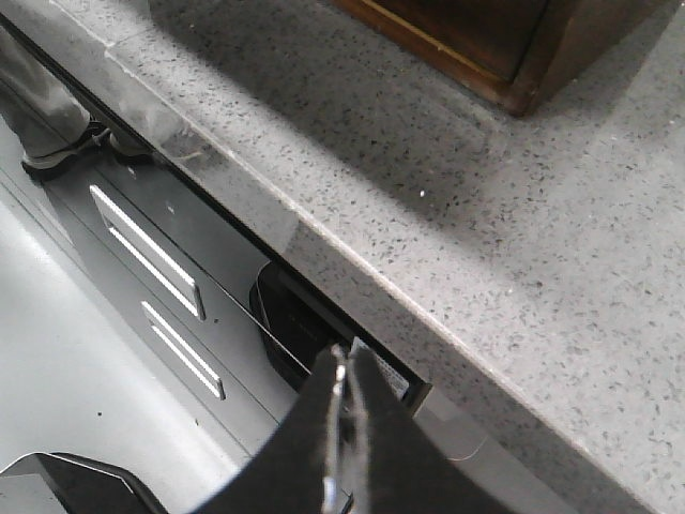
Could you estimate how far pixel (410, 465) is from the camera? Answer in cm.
7.2 cm
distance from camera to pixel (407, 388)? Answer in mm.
280 mm
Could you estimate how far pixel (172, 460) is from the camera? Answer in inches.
38.8 in
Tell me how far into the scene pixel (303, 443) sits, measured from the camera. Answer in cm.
7.8 cm
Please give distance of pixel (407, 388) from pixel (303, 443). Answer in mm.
211 mm
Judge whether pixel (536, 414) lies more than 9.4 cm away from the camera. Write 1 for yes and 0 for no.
1
